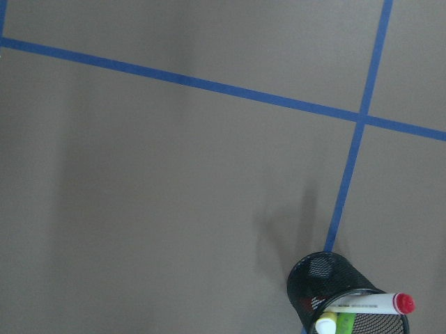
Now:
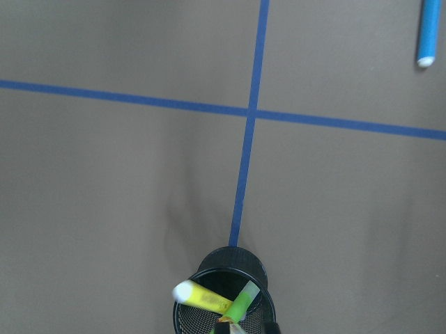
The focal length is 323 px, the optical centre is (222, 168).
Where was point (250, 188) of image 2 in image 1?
[351, 197]
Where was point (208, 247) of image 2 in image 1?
[302, 253]
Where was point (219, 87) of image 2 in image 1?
[331, 85]
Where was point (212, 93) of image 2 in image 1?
[323, 92]
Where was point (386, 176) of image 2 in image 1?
out of view
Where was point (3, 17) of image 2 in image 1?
out of view
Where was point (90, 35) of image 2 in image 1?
out of view
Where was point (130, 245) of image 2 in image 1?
[220, 248]
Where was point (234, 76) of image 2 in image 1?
[348, 75]
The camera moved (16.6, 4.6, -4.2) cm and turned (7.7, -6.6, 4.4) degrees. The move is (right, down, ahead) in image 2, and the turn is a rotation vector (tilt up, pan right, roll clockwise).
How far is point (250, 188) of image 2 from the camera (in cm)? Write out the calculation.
Match in image 1: (351, 197)
Lens distortion: small
Corrected for the turn = (351, 197) rotated by (-7.7, 6.6, -4.4) degrees = (403, 232)
Shift in x = 403 - 250 = 153 px
Pixels from centre = 403 - 222 = 181 px
Depth = (focal length * move right - pixels from centre * move ahead) / shift = (323 * 16.6 - 181 * (-4.2)) / 153 = (5361.8 - (-760.2)) / 153 = 6122 / 153 = 40.0 cm
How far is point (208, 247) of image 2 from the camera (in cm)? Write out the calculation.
Match in image 1: (302, 253)
Lens distortion: small
Corrected for the turn = (302, 253) rotated by (-7.7, 6.6, -4.4) degrees = (356, 297)
Shift in x = 356 - 208 = 148 px
Pixels from centre = 356 - 222 = 134 px
Depth = (focal length * move right - pixels from centre * move ahead) / shift = (323 * 16.6 - 134 * (-4.2)) / 148 = (5361.8 - (-562.8)) / 148 = 5924.6 / 148 = 40.0 cm
